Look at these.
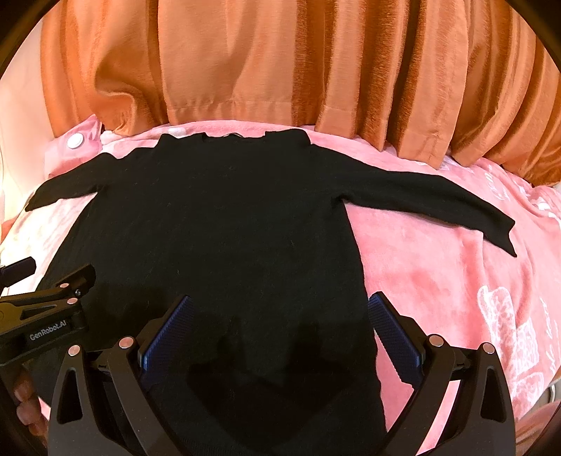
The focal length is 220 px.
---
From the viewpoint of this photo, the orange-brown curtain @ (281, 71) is 0.32m away.
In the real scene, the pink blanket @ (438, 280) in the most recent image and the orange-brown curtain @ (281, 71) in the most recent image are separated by 0.42m, point to point.
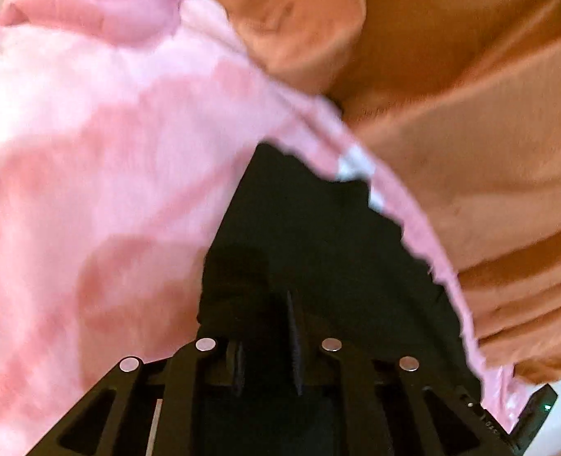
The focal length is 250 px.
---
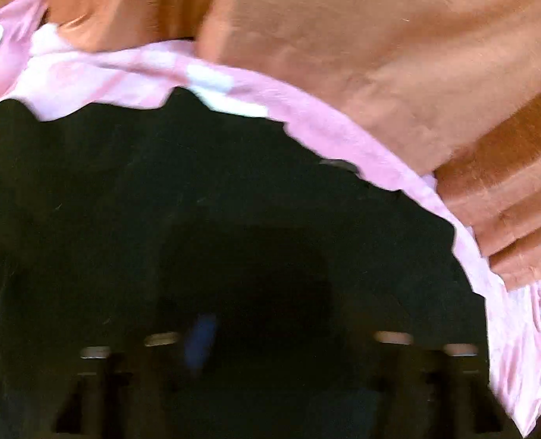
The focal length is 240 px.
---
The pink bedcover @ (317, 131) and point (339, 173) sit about 0.05m from each other.
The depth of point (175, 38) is 0.20m.
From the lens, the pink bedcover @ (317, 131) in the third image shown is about 0.22m away.
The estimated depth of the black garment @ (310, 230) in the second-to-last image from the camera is 0.18m.
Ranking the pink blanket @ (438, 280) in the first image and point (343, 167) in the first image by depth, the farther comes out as point (343, 167) in the first image.
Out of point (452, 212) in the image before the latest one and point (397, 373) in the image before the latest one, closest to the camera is point (397, 373) in the image before the latest one.
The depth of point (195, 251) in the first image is 0.20m.
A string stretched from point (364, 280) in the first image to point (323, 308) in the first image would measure 0.06m.
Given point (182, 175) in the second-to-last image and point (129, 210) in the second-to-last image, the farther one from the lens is point (182, 175) in the second-to-last image.
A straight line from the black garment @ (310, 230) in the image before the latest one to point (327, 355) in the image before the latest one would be 0.11m long.
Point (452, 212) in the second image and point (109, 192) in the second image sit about 0.37m from each other.
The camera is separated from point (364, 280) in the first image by 0.19m.
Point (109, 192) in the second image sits 0.10m from the camera.
